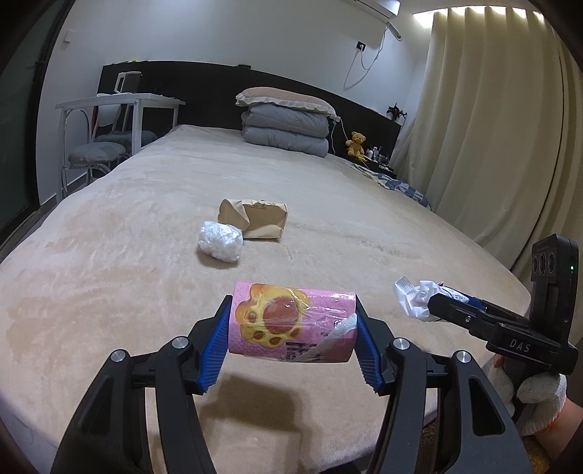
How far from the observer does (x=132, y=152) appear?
761 millimetres

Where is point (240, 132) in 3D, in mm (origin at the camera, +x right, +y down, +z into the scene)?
(-420, -887, 1617)

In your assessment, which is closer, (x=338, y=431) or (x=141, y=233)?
(x=338, y=431)

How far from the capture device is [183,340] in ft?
0.24

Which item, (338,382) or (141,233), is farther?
(141,233)

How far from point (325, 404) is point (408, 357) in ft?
0.42

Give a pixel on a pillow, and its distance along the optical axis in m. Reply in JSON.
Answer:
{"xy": [285, 126], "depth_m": 1.353}

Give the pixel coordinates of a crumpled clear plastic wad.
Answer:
(221, 240)

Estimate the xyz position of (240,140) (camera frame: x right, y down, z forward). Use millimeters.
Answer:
(-346, -677, 1336)

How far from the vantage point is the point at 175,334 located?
0.16 meters

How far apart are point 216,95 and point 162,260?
1.82 meters

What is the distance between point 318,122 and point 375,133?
979mm

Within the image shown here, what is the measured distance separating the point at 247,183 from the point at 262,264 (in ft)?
1.01

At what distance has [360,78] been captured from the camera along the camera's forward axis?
67.48 inches

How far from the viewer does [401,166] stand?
199.1 cm

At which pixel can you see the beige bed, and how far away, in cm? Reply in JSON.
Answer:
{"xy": [146, 255], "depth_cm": 23.0}

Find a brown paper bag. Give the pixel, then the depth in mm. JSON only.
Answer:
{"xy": [259, 218], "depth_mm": 316}

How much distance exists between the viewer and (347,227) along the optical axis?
448 mm

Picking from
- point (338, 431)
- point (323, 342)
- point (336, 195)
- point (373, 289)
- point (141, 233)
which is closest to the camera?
point (323, 342)

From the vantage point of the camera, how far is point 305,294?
4.17 inches

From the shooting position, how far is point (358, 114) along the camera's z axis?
1894 millimetres
